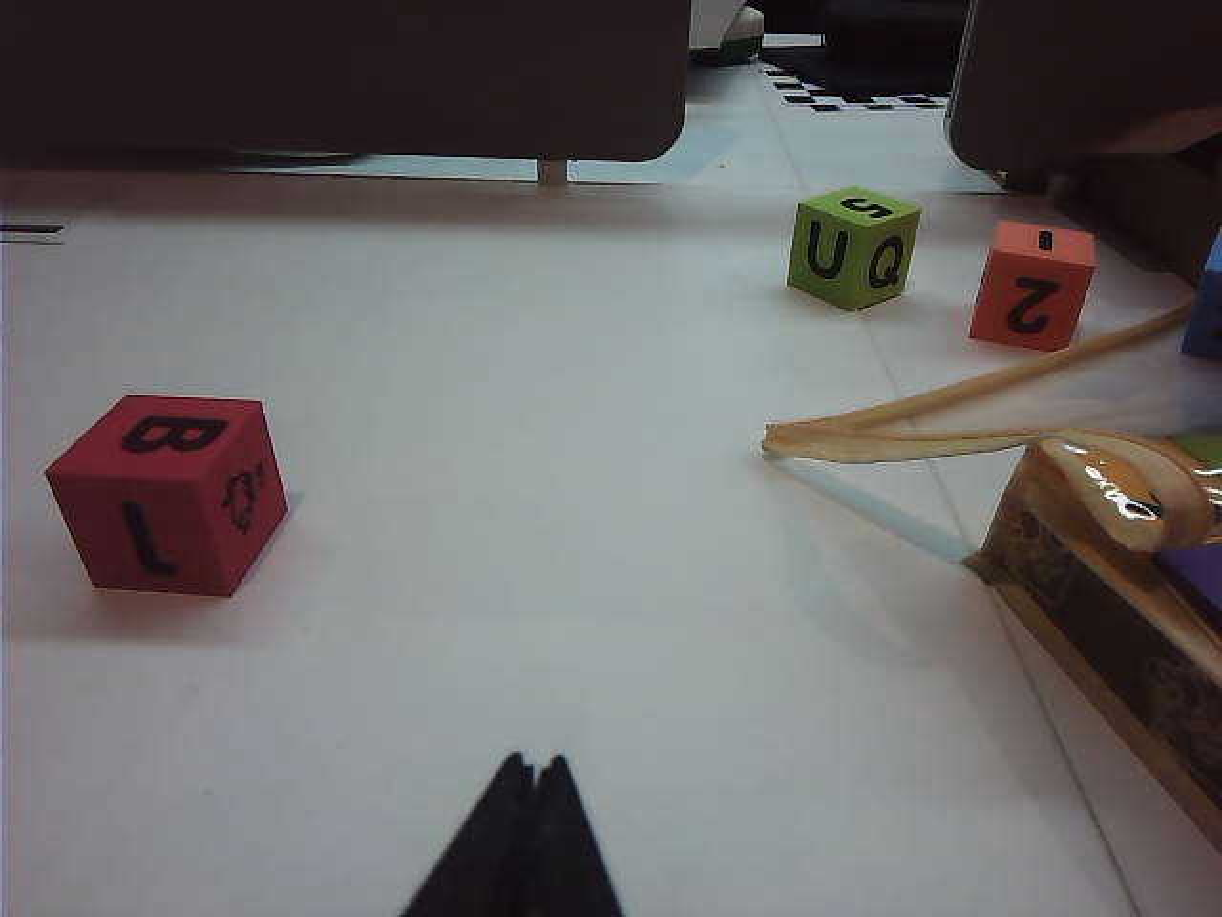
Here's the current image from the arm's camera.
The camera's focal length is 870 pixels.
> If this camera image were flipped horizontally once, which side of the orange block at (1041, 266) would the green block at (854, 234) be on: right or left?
right
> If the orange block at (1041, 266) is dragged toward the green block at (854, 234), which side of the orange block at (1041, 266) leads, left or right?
left
